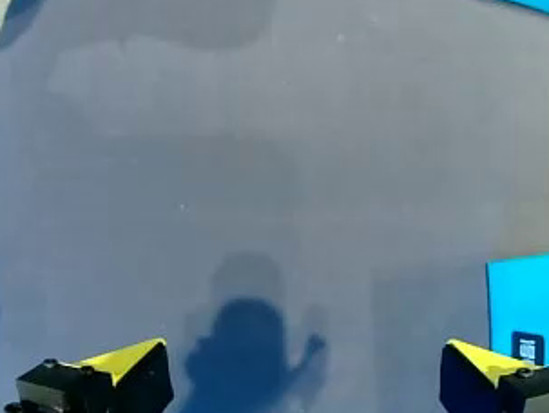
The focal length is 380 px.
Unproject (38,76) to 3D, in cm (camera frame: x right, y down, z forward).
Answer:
(-30.6, -16.5, 40.3)

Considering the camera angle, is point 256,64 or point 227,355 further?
point 256,64

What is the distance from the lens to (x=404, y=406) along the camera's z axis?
35.7cm

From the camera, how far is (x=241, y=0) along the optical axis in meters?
0.435

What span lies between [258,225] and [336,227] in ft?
0.262

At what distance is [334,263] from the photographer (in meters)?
0.382

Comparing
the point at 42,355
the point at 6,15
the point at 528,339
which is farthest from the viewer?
the point at 6,15

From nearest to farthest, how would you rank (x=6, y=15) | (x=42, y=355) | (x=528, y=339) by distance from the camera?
(x=528, y=339) → (x=42, y=355) → (x=6, y=15)

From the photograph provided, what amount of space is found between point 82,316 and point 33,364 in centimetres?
9.5

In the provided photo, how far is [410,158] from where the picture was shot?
40.7cm

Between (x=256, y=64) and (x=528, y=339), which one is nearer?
(x=528, y=339)

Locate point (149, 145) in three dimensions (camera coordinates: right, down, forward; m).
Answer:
(-0.136, -0.065, 0.395)

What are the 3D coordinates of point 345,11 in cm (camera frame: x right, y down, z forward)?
(8.7, -25.2, 44.0)

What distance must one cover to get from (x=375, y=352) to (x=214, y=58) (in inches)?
14.61

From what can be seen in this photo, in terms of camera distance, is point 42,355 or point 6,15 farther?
point 6,15

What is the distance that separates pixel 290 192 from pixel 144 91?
8.05 inches

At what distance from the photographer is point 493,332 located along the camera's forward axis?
369 millimetres

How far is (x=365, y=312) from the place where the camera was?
14.74 inches

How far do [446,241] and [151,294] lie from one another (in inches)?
12.64

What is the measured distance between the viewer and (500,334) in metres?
0.353

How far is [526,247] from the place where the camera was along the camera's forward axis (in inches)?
15.61

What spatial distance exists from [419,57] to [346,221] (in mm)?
237

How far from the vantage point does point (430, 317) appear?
14.82 inches
